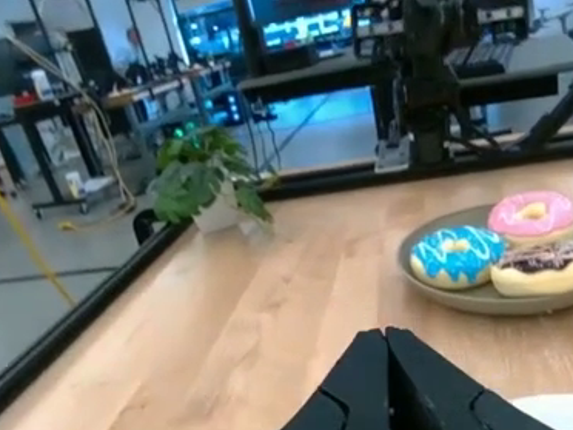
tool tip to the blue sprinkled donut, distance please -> 328 millimetres
